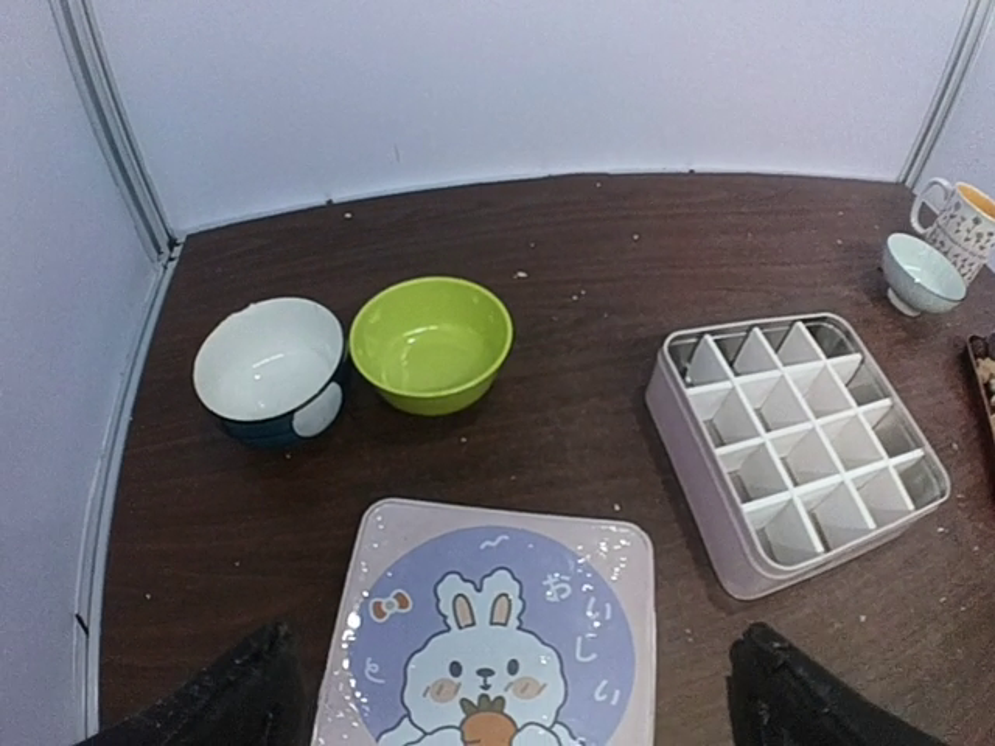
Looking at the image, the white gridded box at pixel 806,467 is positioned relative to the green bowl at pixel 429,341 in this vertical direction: down.
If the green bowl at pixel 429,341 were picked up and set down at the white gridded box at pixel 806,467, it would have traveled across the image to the right.
